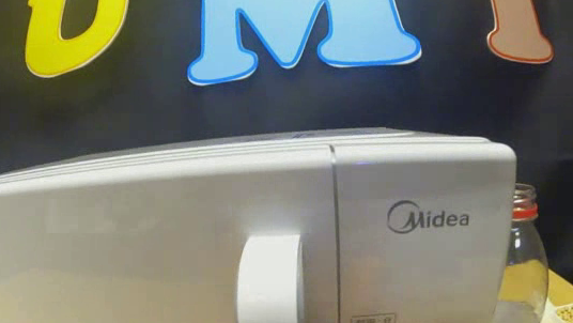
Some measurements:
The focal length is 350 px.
**Question:** Is the spot at (447, 96) further back in the scene than the microwave near (134, 293)? Reply YES or NO.
**Answer:** YES.

**Question:** Is the spot at (312, 35) further back in the scene than the spot at (459, 288)? Reply YES or NO.
**Answer:** YES.

**Question:** Is the spot at (342, 49) further back in the scene than the spot at (199, 294)? Reply YES or NO.
**Answer:** YES.

**Question:** Is the spot at (514, 105) further back in the scene than the spot at (529, 233)? Reply YES or NO.
**Answer:** YES.

**Question:** How long would a straight line from the spot at (199, 294) to the spot at (447, 96) be, in cm? Roughly is fine. Just the number.
**Answer:** 47

**Question:** Next, the distance between the spot at (459, 288) and the microwave near (134, 293). In cm, please. Roughly is fine. Just the number.
**Answer:** 13

